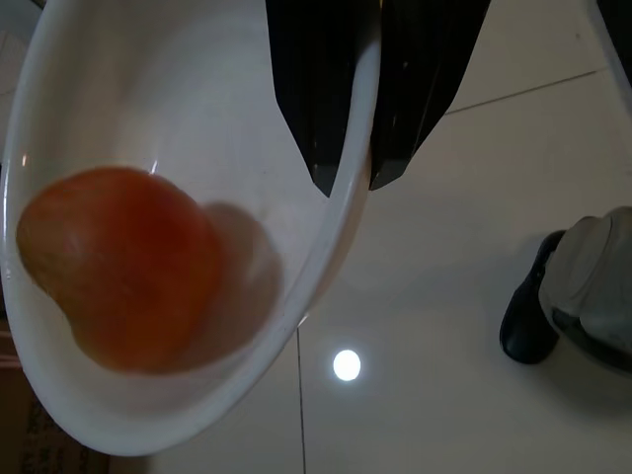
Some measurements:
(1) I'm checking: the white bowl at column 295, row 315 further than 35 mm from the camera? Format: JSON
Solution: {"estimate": true}
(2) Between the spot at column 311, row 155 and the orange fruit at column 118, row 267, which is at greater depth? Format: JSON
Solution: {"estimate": "orange fruit at column 118, row 267"}
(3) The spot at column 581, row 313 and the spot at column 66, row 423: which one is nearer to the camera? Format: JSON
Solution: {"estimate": "spot at column 66, row 423"}
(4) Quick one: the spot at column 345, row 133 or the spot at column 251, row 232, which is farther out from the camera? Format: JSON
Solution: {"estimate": "spot at column 251, row 232"}
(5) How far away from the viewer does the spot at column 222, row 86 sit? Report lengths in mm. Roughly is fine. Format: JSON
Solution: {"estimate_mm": 147}
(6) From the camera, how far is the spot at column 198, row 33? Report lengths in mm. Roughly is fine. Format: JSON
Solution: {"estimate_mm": 148}
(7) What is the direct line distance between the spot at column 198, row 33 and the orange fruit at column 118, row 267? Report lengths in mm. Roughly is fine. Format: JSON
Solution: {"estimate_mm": 96}
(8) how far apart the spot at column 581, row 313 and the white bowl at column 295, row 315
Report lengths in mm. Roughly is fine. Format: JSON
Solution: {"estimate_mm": 295}
